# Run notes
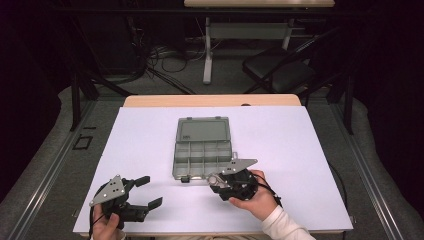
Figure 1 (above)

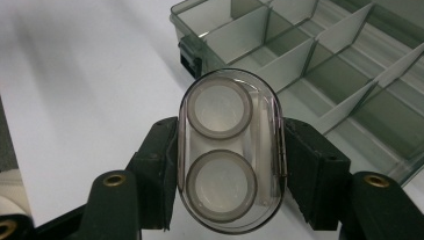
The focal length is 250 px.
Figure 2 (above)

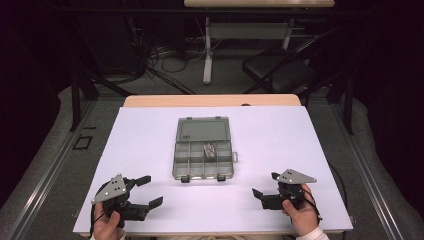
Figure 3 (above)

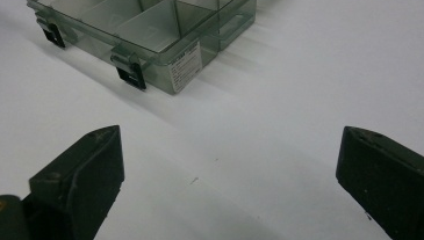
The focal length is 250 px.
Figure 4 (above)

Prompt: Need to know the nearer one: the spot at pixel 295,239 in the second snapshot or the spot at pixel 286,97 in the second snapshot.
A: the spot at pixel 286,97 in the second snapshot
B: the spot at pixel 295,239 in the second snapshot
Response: B

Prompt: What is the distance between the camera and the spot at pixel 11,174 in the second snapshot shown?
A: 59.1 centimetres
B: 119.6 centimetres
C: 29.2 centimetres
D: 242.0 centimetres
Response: C

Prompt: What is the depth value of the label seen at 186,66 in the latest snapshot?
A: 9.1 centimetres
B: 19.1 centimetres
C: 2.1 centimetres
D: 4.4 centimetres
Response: B

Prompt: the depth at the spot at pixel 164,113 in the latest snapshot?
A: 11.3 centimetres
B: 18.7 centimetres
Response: B

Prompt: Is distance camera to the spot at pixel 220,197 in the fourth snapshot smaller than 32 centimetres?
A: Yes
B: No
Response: A

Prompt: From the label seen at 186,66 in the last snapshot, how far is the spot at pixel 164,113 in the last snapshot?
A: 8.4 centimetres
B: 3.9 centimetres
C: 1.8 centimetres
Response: B

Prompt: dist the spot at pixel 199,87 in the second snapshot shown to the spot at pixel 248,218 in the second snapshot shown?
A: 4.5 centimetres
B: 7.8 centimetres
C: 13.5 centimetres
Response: A

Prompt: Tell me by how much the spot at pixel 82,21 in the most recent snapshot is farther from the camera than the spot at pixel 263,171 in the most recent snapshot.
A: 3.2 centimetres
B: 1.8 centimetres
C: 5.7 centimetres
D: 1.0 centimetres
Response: C

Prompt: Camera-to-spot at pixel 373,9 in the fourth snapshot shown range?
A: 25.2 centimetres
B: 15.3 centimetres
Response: A

